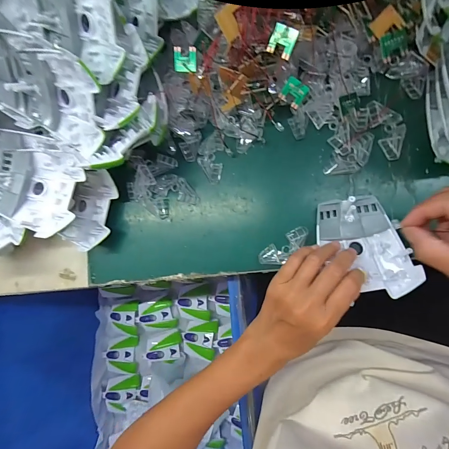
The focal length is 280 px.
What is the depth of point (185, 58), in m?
0.317
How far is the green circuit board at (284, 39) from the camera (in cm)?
27.0
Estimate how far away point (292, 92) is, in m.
0.308
